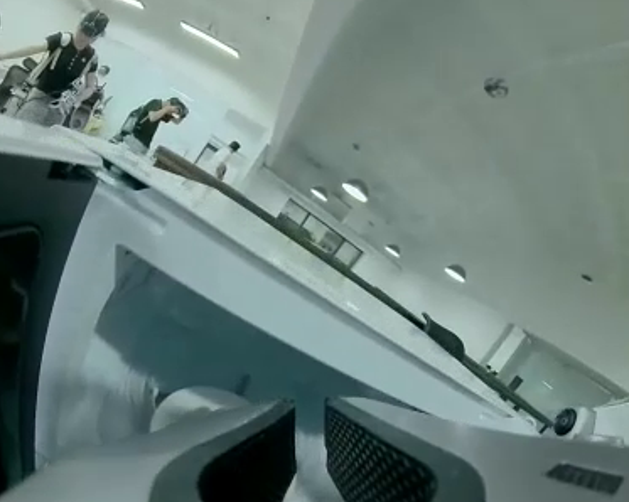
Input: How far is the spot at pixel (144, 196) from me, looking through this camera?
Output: 100mm
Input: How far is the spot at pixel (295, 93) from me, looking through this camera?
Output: 2474mm
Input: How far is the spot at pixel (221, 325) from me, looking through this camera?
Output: 385mm
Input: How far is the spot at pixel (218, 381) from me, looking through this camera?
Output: 307mm
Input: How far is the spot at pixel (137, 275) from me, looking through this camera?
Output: 246mm
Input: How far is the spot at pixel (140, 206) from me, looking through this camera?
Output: 100mm
